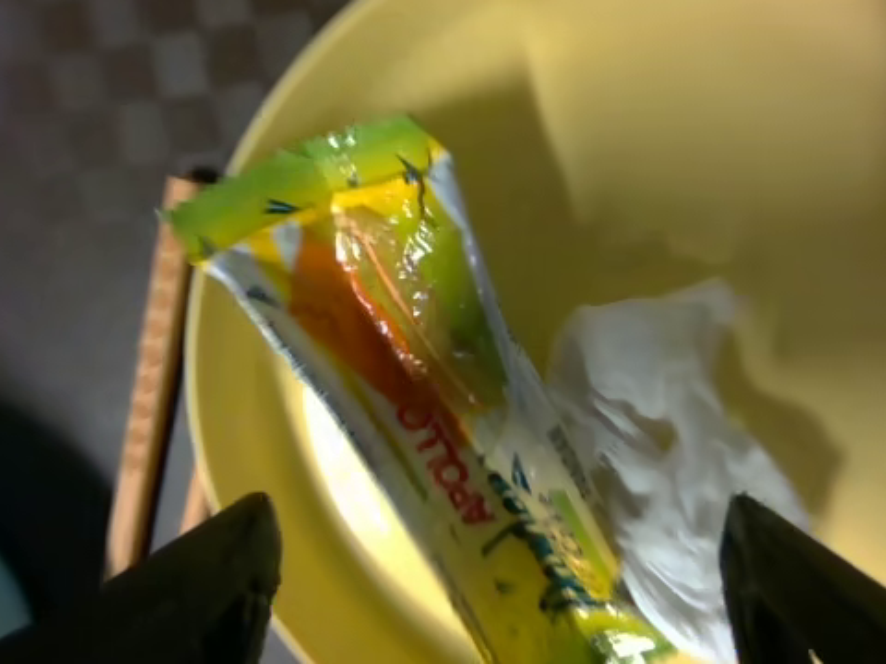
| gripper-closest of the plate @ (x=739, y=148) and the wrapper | The wrapper. |
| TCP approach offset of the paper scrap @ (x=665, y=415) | 0.023 metres. |
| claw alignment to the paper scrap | Right by 0.032 metres; up by 0.010 metres. |
